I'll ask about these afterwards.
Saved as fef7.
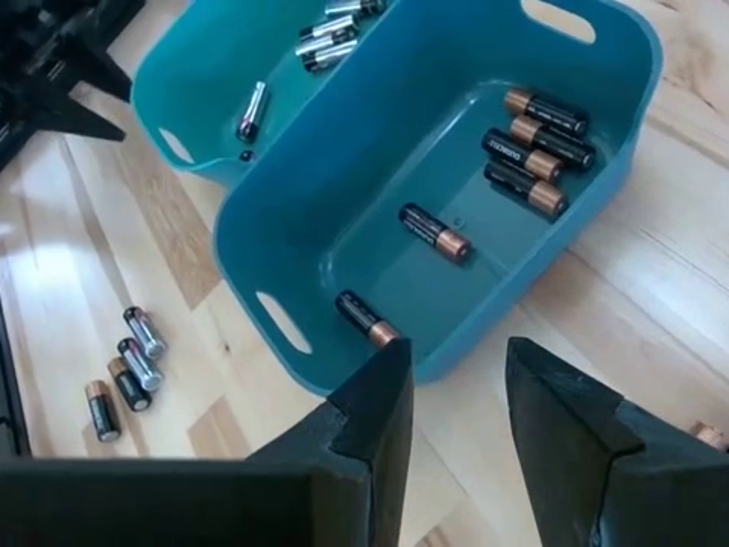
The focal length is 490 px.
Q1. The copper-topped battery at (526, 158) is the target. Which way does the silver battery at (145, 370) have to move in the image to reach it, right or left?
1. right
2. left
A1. 1.

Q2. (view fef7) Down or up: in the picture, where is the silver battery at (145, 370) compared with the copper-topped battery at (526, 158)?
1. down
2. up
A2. 1.

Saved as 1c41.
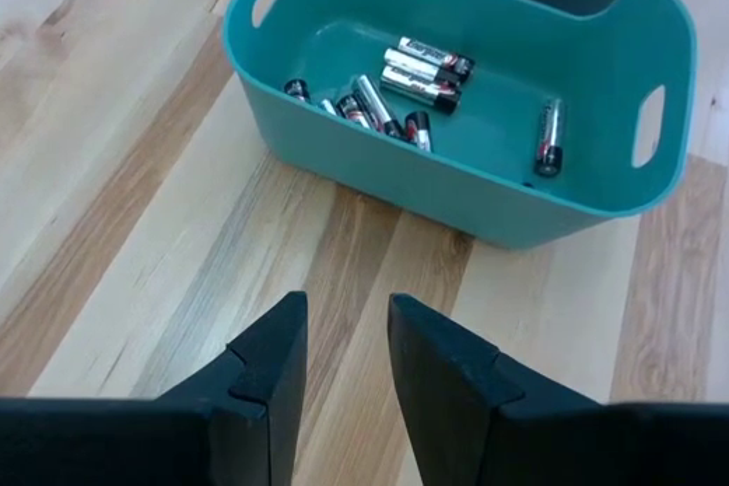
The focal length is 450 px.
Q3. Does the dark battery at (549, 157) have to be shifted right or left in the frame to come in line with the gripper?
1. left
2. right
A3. 1.

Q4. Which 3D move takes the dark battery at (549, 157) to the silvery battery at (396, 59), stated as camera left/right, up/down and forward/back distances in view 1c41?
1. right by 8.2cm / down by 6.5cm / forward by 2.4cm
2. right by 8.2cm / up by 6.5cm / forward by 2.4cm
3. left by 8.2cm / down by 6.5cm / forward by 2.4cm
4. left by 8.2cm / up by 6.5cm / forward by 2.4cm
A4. 4.

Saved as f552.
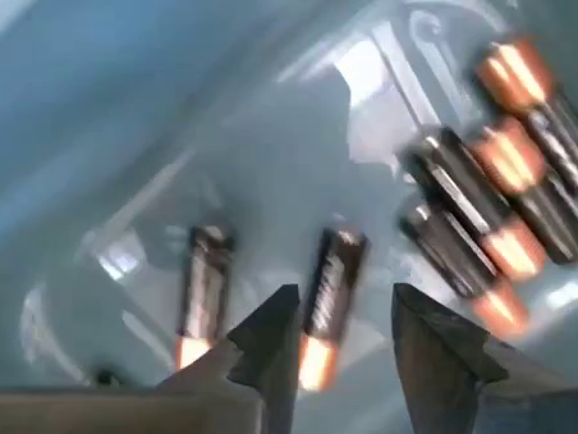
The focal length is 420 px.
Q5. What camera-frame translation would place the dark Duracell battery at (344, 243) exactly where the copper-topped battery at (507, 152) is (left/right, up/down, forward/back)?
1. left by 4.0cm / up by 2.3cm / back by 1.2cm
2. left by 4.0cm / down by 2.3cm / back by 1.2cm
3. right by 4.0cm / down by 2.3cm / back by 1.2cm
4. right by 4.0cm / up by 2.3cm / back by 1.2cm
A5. 4.

